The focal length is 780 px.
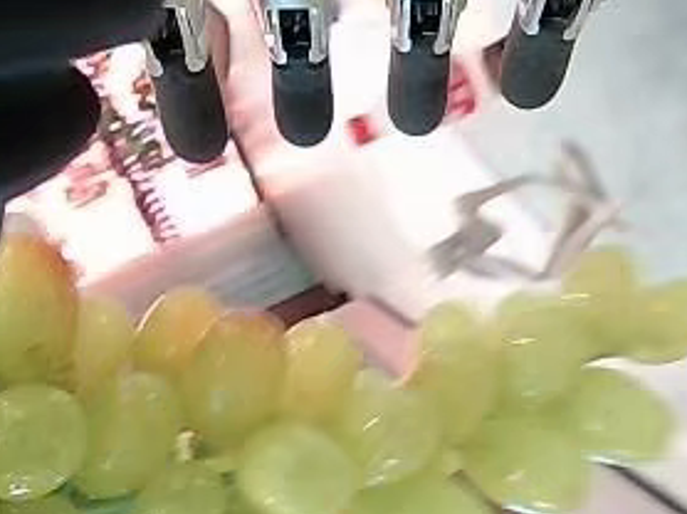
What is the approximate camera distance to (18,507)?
0.13 m

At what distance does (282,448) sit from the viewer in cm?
13.8

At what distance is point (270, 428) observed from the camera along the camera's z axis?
14.2 cm

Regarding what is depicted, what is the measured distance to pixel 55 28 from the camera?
0.06 meters

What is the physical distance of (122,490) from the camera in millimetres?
137

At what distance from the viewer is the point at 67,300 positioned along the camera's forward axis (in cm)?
14.2

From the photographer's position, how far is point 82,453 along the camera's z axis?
0.14 m

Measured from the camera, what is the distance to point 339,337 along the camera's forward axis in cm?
15.7

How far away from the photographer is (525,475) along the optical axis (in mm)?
138
